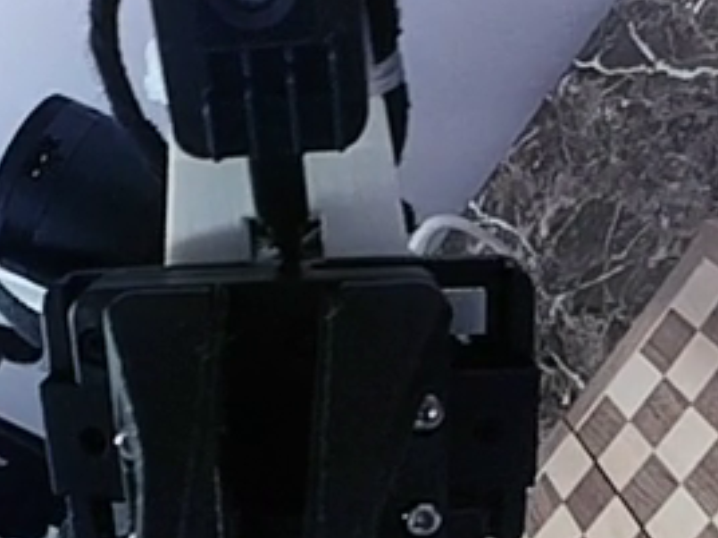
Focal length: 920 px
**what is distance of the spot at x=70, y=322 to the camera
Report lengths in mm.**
170 mm

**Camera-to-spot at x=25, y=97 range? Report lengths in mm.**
791 mm

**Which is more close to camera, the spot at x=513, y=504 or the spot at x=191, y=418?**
the spot at x=191, y=418

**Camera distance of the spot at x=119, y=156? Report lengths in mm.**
246 mm

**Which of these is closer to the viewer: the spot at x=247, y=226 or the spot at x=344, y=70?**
the spot at x=344, y=70

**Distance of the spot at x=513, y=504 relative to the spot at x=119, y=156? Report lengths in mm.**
141 mm

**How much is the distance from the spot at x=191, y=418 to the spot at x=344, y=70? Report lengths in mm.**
64 mm

